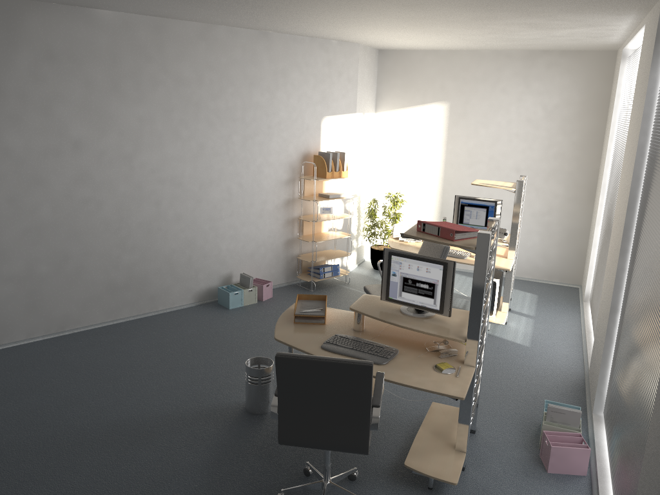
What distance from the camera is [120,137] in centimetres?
548

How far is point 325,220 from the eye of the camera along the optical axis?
6.89 metres

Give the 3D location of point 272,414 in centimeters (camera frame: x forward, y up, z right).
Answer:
(302, -88, -31)

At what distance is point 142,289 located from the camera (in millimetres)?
5962

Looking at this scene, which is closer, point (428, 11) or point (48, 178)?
point (428, 11)

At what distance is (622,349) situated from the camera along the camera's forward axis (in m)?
3.75

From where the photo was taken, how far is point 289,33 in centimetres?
637

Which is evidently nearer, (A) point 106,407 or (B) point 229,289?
(A) point 106,407

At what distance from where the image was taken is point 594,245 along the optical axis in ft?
21.9

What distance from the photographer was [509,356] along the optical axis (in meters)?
5.41

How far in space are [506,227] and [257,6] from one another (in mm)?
4684

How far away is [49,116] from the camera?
504 cm

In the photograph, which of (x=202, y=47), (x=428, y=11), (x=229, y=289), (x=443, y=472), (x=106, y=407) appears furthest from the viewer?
(x=229, y=289)

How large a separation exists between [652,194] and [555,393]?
2.01 meters

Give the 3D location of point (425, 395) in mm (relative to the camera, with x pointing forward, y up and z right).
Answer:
(4611, -1193, 767)

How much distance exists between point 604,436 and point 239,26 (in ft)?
16.4

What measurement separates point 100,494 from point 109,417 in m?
0.86

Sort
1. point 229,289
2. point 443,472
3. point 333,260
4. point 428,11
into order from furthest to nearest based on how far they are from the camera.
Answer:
point 333,260 > point 229,289 > point 428,11 > point 443,472

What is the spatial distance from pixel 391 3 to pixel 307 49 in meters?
2.60

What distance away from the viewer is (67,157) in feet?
17.1

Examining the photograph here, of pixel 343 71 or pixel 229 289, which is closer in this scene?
pixel 229 289

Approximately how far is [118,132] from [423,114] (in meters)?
4.17

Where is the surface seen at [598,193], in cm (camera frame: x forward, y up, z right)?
(685, 65, 322)
